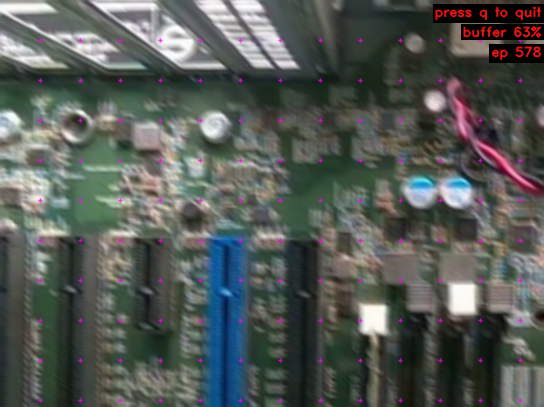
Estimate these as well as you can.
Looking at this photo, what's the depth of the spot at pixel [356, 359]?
~189 millimeters.
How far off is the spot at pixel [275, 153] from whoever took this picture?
~194 millimeters.
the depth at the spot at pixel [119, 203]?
~201 millimeters.
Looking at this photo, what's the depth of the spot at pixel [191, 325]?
~197 millimeters.
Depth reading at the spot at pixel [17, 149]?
~205 millimeters.
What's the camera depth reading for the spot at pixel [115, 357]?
~201 millimeters.
